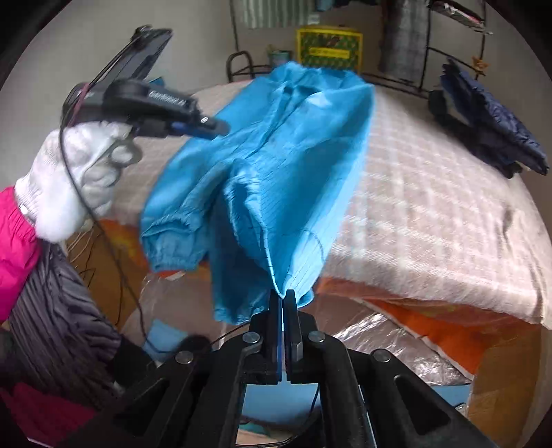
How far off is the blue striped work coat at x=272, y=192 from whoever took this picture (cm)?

20.4 centimetres.

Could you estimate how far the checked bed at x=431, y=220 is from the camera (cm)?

18.1 centimetres.

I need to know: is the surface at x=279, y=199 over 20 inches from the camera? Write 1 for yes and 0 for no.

0

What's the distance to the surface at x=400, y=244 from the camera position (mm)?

169 millimetres.

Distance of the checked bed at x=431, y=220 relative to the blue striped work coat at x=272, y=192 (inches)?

6.7 inches.

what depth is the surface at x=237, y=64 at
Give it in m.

1.257 metres.

